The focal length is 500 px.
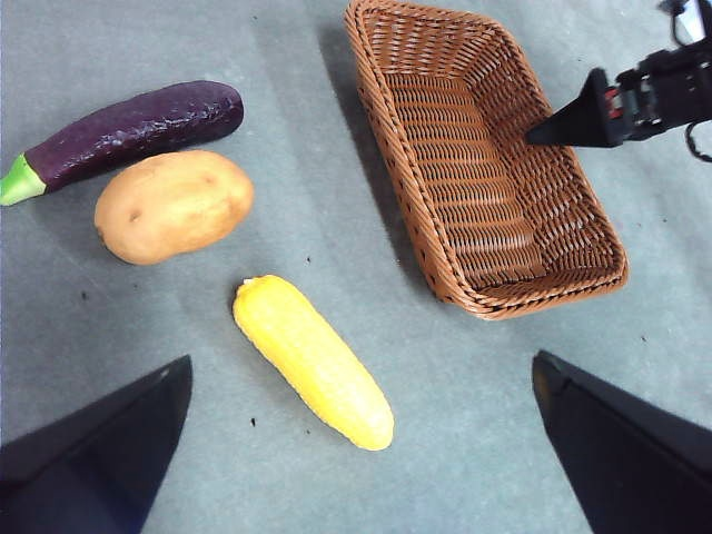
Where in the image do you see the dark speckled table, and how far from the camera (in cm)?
(335,223), 40.3 cm

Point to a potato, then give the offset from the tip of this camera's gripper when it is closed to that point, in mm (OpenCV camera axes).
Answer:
(172, 205), offset (-110, -63, 158)

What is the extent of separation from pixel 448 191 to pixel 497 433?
210 millimetres

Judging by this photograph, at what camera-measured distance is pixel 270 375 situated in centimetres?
32.8

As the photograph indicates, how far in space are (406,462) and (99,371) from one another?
20.1 cm

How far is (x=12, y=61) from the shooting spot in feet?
1.13

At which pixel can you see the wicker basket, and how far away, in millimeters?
(467,289), 345 millimeters

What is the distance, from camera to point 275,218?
14.99 inches

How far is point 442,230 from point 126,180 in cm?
20.6

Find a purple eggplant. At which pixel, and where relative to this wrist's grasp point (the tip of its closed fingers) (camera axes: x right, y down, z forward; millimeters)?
(135, 132), offset (-146, -113, 191)

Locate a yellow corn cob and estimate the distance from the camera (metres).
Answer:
(314, 358), 0.303 metres

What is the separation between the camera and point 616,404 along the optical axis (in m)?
0.10

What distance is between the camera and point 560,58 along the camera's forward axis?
0.67 metres

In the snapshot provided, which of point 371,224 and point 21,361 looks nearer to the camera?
point 21,361

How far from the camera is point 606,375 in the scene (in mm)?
460

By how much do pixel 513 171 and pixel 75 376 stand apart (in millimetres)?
409

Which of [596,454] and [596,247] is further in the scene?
[596,247]

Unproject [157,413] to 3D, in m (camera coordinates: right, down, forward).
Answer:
(-0.044, 0.031, 0.107)

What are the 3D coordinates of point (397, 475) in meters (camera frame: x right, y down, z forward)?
(0.022, 0.138, 0.337)

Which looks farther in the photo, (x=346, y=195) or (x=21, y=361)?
(x=346, y=195)

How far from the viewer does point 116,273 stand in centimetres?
31.4

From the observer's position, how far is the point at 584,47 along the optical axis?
0.71 meters
